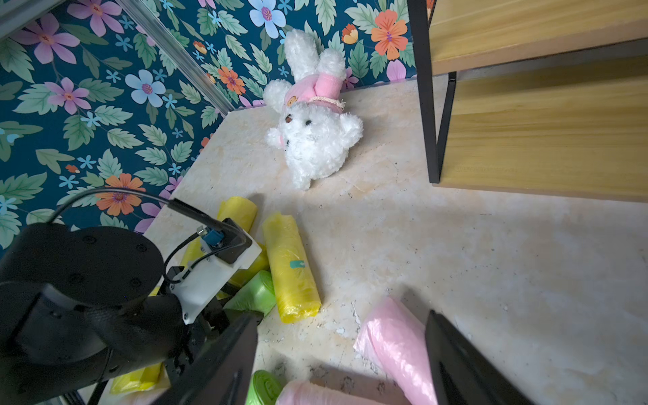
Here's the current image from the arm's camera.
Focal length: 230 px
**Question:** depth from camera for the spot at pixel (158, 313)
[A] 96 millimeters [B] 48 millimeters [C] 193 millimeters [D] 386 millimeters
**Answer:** C

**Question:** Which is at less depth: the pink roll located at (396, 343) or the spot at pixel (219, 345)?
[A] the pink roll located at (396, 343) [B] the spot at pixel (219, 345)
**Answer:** B

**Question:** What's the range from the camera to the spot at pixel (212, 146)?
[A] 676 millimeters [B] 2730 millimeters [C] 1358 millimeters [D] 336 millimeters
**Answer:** A

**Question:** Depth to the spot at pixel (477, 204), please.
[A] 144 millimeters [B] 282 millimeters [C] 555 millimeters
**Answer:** B

